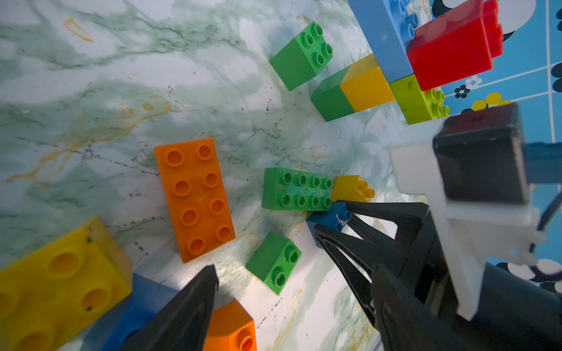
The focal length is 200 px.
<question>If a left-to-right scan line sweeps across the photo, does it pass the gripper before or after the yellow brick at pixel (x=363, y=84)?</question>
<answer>before</answer>
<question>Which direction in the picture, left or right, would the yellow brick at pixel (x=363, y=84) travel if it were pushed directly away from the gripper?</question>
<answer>right</answer>
